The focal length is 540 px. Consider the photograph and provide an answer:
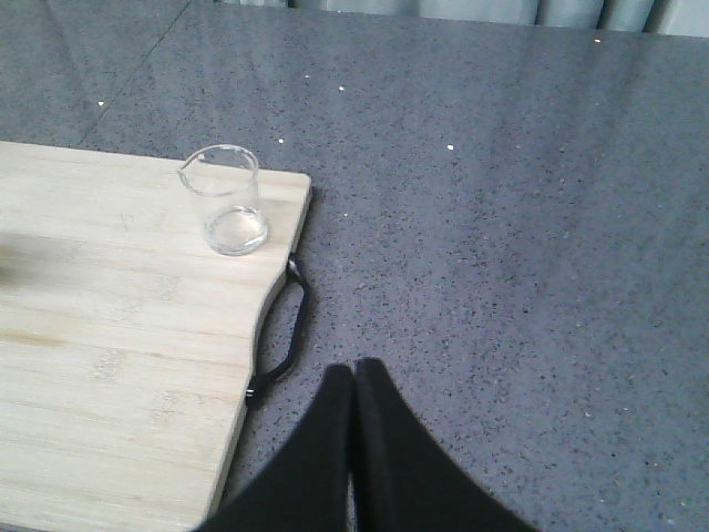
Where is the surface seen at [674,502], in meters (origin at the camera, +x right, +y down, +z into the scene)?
(0.166, 0.130, 0.287)

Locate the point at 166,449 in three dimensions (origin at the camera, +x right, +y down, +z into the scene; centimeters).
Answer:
(-10.0, 10.2, 28.5)

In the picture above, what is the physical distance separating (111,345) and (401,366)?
176 millimetres

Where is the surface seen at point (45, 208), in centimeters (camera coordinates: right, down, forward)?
(-23.0, -3.4, 40.3)

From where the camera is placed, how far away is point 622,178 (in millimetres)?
462

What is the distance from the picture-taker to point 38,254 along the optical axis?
0.38 meters

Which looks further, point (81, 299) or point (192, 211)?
point (192, 211)

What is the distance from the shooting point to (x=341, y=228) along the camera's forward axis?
1.376ft

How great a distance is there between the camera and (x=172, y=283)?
359mm

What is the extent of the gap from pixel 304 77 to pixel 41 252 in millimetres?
307

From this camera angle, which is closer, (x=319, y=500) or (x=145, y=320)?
(x=319, y=500)

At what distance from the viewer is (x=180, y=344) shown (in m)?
0.33

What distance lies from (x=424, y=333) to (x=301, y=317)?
0.266 feet

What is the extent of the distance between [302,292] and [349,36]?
0.37 m

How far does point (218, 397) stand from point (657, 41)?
61.3cm

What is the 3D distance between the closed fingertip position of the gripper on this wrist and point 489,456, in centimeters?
21.5

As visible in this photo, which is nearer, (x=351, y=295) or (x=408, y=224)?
(x=351, y=295)

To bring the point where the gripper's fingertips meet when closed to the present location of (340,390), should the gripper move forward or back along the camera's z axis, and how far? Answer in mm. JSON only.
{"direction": "back", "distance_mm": 18}

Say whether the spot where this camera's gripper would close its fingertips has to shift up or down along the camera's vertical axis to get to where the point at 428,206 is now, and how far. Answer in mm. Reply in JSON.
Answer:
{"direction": "up", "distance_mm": 70}

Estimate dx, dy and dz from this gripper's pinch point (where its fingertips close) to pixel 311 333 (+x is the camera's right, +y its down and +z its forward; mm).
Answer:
(-32, 20, 238)

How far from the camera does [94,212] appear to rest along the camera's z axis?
0.40 m

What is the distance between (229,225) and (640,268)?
29.2cm

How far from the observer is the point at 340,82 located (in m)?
0.56

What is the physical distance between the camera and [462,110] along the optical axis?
0.53m

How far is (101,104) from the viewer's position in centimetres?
52.3

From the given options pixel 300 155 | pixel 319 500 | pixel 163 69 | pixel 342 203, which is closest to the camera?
pixel 319 500

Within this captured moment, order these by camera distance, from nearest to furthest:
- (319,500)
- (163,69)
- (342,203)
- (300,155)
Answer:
1. (319,500)
2. (342,203)
3. (300,155)
4. (163,69)
